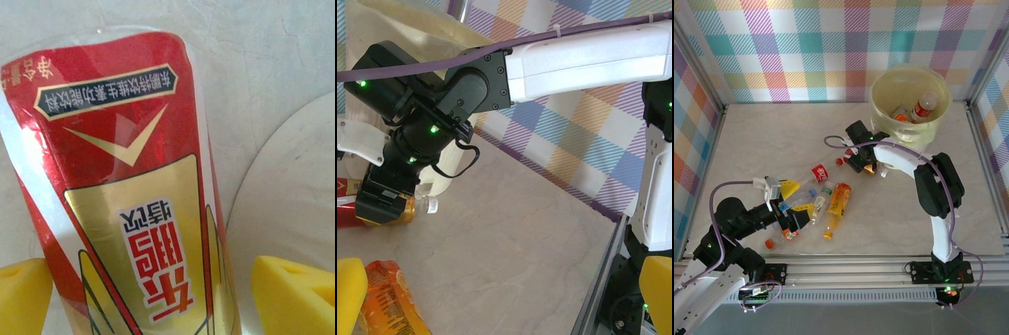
Using the gripper's own axes, the move from the fingertips to the red-and-gold-labelled bottle @ (136, 209) is 0.00 m left, 0.03 m up and 0.01 m back.
Aiming the tool tip at the red-gold bottle @ (129, 195) without moving forward requires 0.01 m left and 0.03 m up.
The red-gold bottle @ (129, 195) lies at roughly 0.07 m from the camera.
